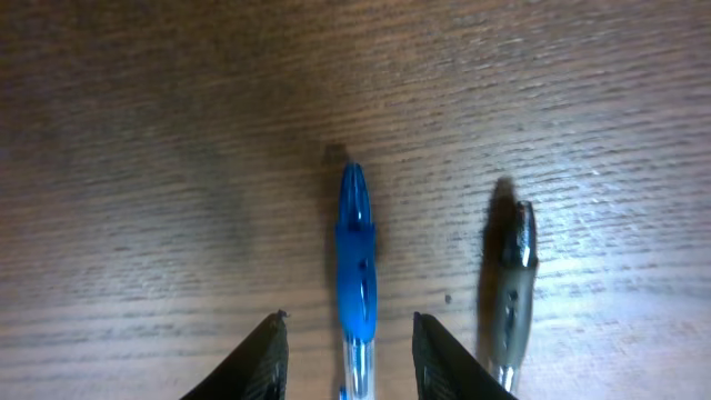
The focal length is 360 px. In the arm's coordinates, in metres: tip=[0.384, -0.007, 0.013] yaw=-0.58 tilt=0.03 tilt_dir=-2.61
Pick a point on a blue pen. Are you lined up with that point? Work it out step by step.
Blue pen: at (356, 267)
Spot straight below the gripper: (352, 303)
Gap right in the image ≈ 0.000 m
Gap up in the image ≈ 0.012 m
Image right, in the arm's axes = (cos(yaw), sin(yaw)) = (cos(-0.58), sin(-0.58)) = (0.836, -0.548)
Image up, in the arm's axes = (-sin(yaw), cos(yaw)) = (0.548, 0.836)
Move = gap right * image right + gap up * image up = 0.000 * (0.836, -0.548) + 0.012 * (0.548, 0.836) = (0.007, 0.010) m
Goal = tip + move = (0.384, -0.007) + (0.007, 0.010) = (0.391, 0.003) m
Length of the move = sqrt(0.007^2 + 0.010^2) = 0.012 m
Lined up (within 0.02 m)? 0.012 < 0.02, so yes
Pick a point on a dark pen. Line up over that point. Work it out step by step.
Dark pen: at (509, 290)
Spot straight below the gripper: (352, 303)
Gap right in the image ≈ 0.046 m
Gap up in the image ≈ 0.003 m
Image right, in the arm's axes = (cos(yaw), sin(yaw)) = (cos(-0.58), sin(-0.58)) = (0.836, -0.548)
Image up, in the arm's axes = (-sin(yaw), cos(yaw)) = (0.548, 0.836)
Move = gap right * image right + gap up * image up = 0.046 * (0.836, -0.548) + 0.003 * (0.548, 0.836) = (0.040, -0.023) m
Goal = tip + move = (0.384, -0.007) + (0.040, -0.023) = (0.424, -0.030) m
Length of the move = sqrt(0.040^2 + (-0.023)^2) = 0.046 m
Lined up already (within 0.02 m)? 0.046 >= 0.02, so no
